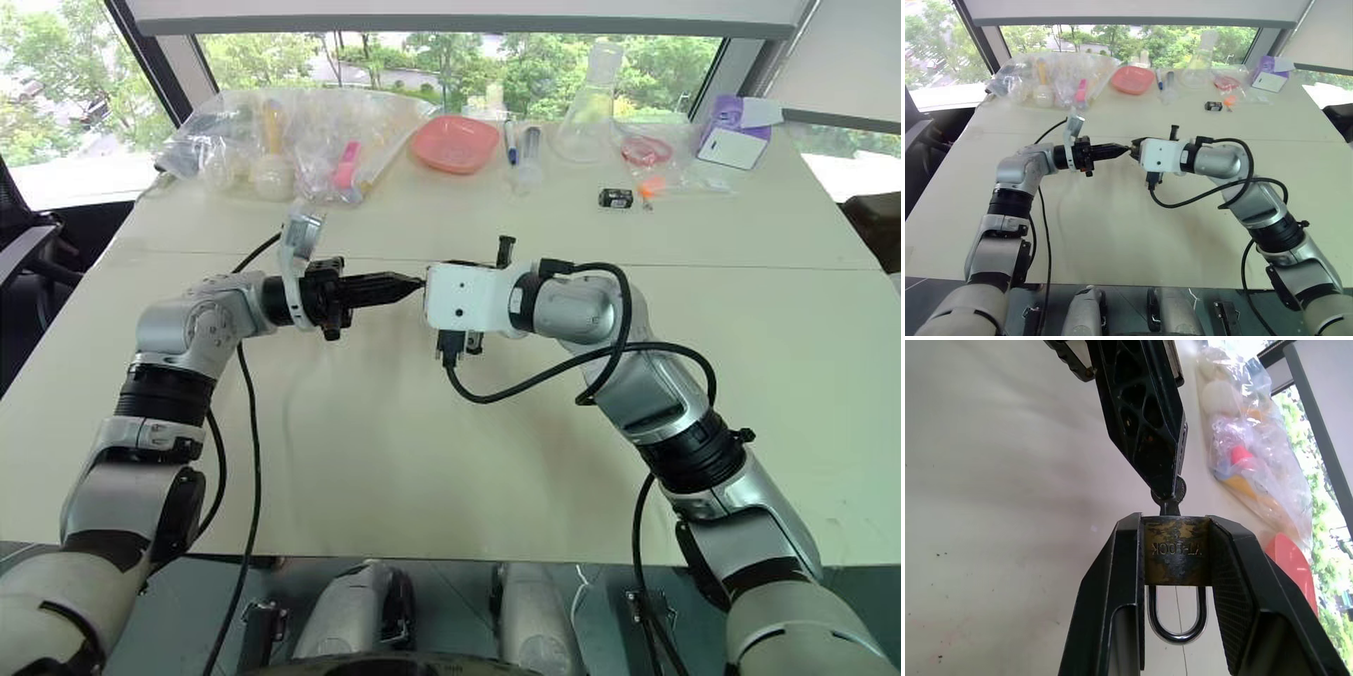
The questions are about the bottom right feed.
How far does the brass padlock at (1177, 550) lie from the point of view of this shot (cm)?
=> About 9.2cm
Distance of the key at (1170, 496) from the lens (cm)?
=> About 11.1cm
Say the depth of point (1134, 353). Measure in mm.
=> About 96mm
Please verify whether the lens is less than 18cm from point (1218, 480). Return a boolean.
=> False
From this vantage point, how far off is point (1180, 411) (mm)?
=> About 102mm
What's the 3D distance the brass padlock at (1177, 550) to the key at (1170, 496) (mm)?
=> About 26mm
